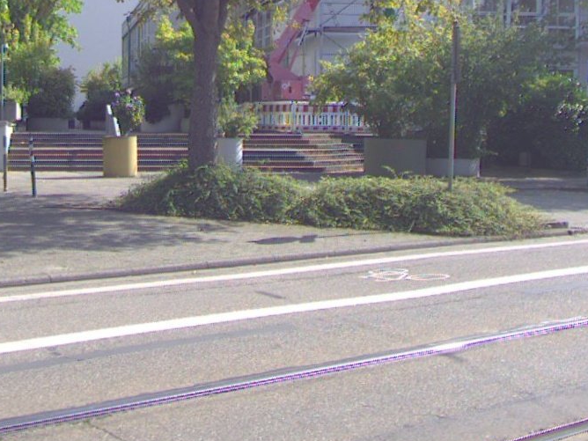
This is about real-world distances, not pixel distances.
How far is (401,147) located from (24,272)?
658 inches

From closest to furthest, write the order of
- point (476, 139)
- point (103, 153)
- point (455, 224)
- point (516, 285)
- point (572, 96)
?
point (516, 285) → point (455, 224) → point (103, 153) → point (476, 139) → point (572, 96)

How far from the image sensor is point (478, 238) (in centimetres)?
1227

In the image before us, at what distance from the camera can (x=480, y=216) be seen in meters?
13.6

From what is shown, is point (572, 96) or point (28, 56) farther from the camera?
point (28, 56)

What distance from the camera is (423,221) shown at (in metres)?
13.4

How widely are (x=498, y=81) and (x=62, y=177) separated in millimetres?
12562

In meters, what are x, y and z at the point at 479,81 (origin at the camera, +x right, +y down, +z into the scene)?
(4.89, -3.67, 24.87)

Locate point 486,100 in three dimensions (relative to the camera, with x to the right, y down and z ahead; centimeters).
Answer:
(534, -336, 2633)

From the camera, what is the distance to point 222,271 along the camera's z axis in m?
8.95

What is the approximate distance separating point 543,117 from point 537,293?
68.8ft

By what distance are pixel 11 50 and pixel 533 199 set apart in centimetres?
2061

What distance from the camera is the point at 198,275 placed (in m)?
8.72

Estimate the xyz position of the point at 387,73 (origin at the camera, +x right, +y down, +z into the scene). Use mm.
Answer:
(2323, -3657, 23102)

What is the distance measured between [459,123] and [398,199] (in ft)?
41.0

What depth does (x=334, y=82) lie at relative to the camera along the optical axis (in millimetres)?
24318

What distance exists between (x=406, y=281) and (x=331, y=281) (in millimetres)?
682

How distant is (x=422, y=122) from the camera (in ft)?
84.8

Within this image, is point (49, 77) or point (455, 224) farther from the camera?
point (49, 77)

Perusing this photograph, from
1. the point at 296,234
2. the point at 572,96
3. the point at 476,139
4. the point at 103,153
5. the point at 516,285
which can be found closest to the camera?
the point at 516,285

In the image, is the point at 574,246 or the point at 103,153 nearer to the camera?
the point at 574,246

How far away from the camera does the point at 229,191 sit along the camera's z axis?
13669 millimetres

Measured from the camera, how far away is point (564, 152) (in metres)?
28.4
